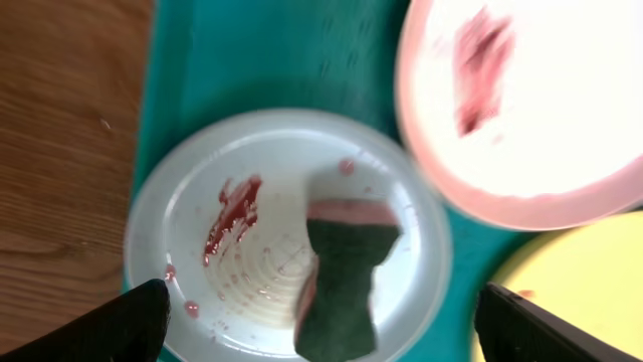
[INFO] the teal tray near 248,54 offset from the gripper tips along pointing direction: 11.4 cm
[INFO] Image-frame vertical shift to point the jaws at the teal tray near 248,54: up
[INFO] the white plate near 284,145 depth from viewpoint: 18.5 cm
[INFO] fingertip-to-teal tray near 248,54 lateral offset: left 3.8 cm
[INFO] planar fingertip move to the white plate near 284,145: left 2.1 cm, up 0.9 cm
